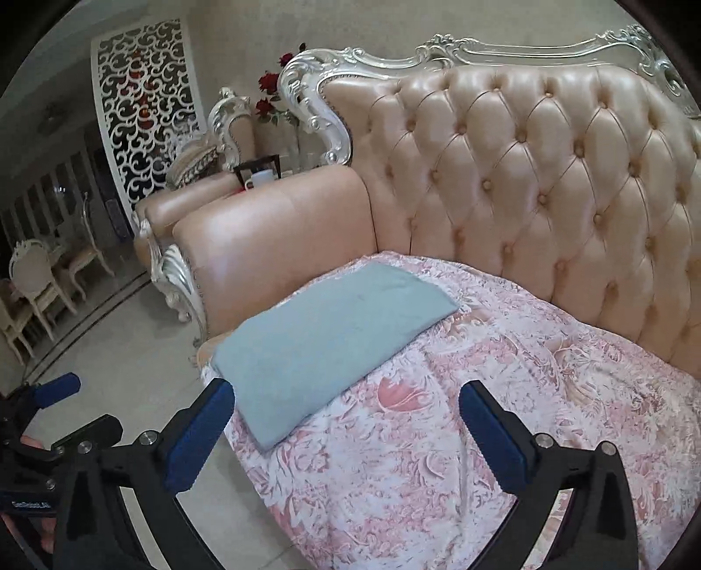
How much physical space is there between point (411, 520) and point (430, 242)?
0.582m

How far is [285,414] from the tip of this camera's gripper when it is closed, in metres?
0.194

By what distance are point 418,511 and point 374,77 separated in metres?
0.884

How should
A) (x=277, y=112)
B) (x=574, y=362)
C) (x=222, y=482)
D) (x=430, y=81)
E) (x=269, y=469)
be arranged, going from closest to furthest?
(x=269, y=469) < (x=574, y=362) < (x=430, y=81) < (x=222, y=482) < (x=277, y=112)

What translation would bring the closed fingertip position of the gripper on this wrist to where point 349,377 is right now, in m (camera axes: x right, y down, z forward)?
(0.002, 0.054, 0.188)

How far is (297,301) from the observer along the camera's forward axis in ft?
1.422

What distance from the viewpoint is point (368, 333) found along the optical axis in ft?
1.199

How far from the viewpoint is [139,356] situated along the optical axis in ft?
3.311

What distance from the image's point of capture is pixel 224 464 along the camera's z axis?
66.6 centimetres

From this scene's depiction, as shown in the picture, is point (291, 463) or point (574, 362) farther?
point (574, 362)

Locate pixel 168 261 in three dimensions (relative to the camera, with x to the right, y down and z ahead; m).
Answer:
(-0.305, -0.069, 0.388)

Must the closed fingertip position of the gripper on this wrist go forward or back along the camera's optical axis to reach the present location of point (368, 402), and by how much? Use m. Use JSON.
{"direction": "forward", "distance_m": 0.177}

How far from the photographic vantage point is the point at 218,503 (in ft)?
1.828

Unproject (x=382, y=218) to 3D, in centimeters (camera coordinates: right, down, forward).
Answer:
(9.2, -21.4, 66.7)

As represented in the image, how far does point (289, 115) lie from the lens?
0.803 meters

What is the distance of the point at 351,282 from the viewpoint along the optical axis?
0.457 m

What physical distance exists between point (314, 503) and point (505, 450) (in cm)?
23.9

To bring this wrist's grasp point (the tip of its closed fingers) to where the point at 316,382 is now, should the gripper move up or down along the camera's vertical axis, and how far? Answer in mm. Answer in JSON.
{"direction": "down", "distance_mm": 59}

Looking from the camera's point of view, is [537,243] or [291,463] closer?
[291,463]

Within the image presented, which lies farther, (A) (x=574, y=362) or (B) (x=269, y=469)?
(A) (x=574, y=362)

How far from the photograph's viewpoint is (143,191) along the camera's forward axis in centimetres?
128.2

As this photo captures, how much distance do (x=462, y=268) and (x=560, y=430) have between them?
1.349ft

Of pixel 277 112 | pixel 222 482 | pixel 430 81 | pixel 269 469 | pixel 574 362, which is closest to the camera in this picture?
pixel 269 469

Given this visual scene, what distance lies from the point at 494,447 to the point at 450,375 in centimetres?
28.9

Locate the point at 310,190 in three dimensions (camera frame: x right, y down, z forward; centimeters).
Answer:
(-7.9, -24.6, 55.8)

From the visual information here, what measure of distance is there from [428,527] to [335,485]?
0.353 feet

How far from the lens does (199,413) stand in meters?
0.080
